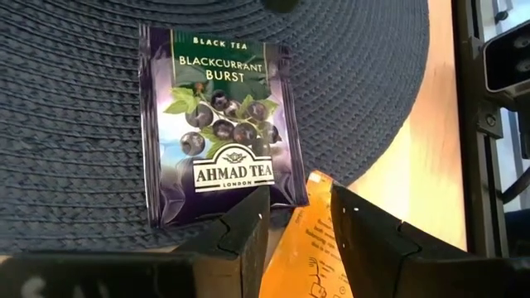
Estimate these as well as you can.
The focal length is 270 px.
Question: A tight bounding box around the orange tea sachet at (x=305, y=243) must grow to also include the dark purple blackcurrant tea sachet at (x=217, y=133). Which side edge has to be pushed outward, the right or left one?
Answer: left

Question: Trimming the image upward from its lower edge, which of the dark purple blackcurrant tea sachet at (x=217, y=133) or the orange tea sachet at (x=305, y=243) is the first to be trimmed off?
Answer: the orange tea sachet

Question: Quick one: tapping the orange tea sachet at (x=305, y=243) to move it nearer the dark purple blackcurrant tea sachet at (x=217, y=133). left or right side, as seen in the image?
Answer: right

